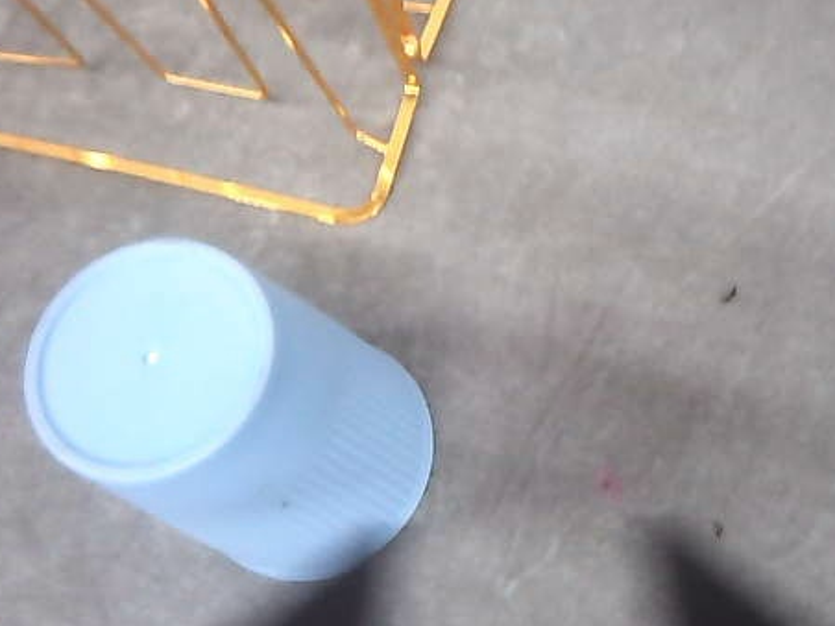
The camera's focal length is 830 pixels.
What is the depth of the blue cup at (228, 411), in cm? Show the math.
Physical size ~ 6.0 cm
Endpoints: (167, 522), (293, 296)
Apparent size = sqrt((293 - 167)**2 + (522 - 296)**2) = 259 px
Depth = focal length * physical size / apparent size = 830 * 6.0 / 259 = 19.2 cm
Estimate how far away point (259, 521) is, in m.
0.21
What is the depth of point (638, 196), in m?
0.31
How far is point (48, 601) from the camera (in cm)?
27.8
